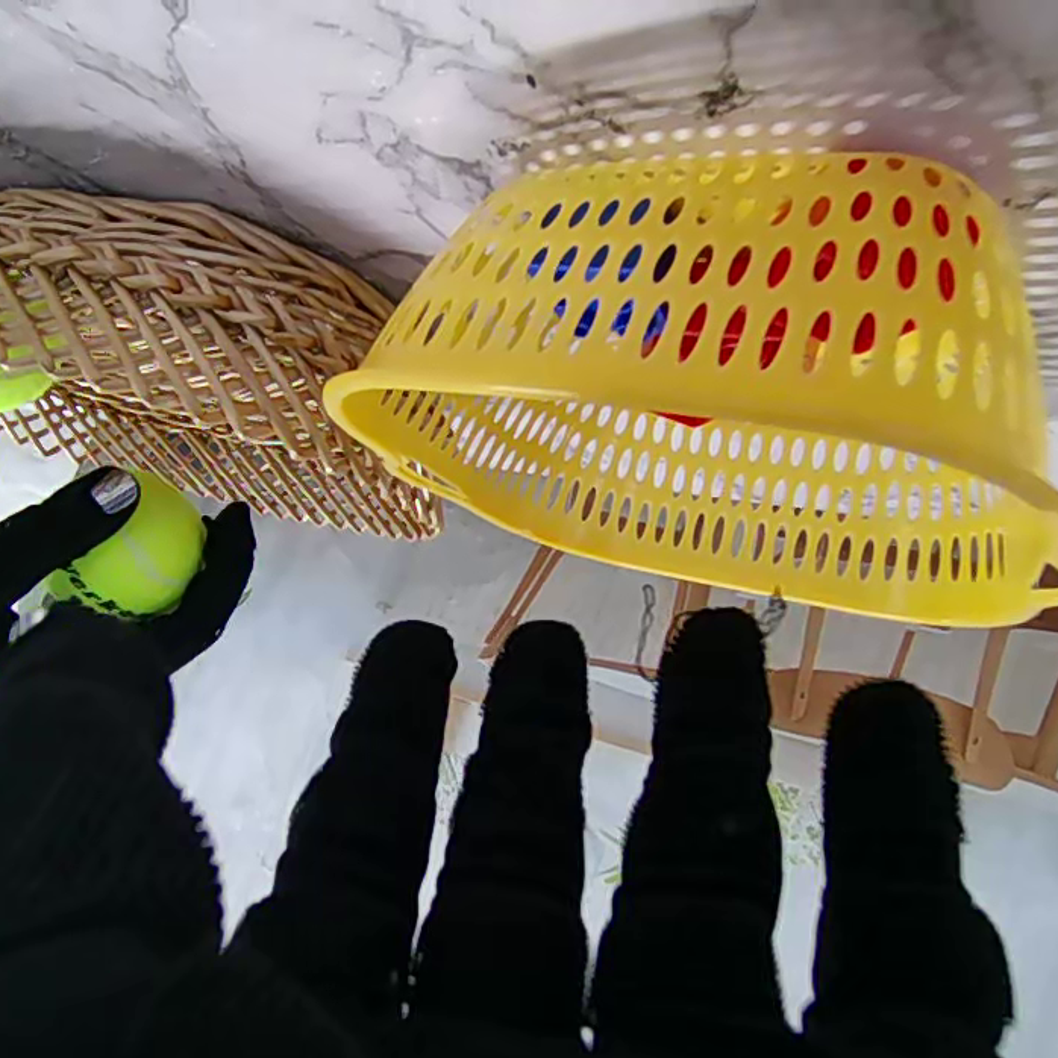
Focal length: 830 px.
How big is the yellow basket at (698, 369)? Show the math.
Real span ≈ 13.5 cm
Edges: (325, 389), (1040, 389)
Apparent span = 1040 - 325 = 715 px
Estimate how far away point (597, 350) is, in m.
0.147
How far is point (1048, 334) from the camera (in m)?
0.207
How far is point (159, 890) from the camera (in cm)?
6.8
